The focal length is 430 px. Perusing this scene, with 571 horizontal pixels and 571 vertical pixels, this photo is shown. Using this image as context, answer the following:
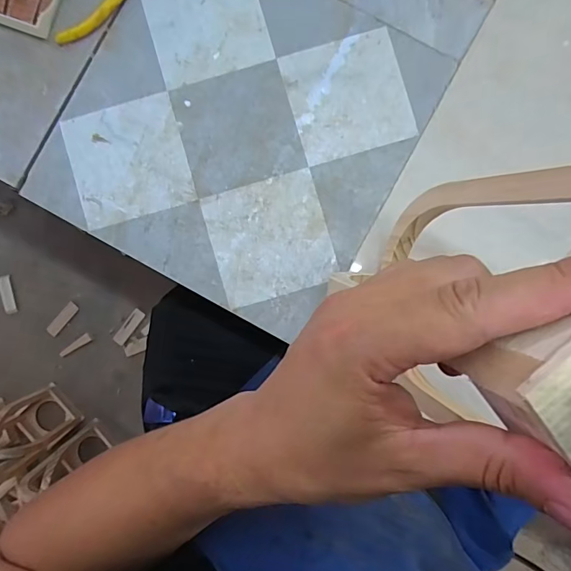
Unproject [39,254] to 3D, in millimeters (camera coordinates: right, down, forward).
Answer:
(-622, -78, 1041)

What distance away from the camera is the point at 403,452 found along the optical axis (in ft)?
0.531

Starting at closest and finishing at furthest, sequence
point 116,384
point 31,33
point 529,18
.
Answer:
point 31,33 → point 529,18 → point 116,384

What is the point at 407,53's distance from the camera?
0.405 metres

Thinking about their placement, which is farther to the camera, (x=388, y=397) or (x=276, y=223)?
(x=276, y=223)

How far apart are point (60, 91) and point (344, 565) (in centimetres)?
43.4

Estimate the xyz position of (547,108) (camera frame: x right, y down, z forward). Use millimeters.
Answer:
(234, -160, 407)

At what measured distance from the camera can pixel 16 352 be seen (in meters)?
1.082

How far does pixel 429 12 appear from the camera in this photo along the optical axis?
405 mm

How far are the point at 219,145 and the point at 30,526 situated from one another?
1.066 feet

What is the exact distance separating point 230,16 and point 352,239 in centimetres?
23.5

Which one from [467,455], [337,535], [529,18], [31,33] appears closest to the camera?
[467,455]

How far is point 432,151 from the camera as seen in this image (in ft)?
1.317

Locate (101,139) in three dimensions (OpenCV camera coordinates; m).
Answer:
(-0.170, -0.134, 0.382)

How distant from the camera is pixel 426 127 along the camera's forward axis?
0.403 metres

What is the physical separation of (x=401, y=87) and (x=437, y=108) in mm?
38

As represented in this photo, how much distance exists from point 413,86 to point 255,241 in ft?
0.668

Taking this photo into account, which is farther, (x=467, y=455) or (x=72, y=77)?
(x=72, y=77)

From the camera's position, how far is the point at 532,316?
137 mm

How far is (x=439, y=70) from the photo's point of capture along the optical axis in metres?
0.406

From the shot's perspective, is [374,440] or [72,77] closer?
[374,440]

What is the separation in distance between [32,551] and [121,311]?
84.7 centimetres

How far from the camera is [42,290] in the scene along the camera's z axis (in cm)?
105.9
